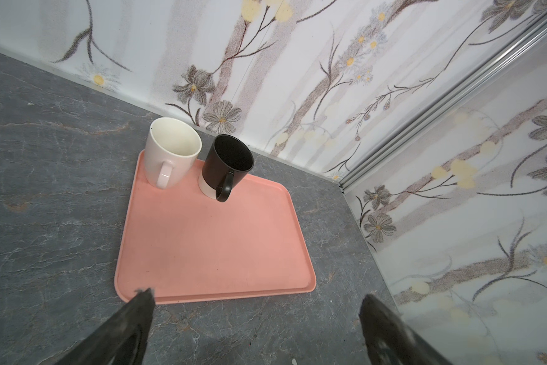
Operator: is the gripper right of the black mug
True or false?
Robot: true
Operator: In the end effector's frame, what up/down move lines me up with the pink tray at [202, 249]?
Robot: 16.9 cm down
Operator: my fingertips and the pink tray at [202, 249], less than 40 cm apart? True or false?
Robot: true
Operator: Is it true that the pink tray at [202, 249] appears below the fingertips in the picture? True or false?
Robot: false
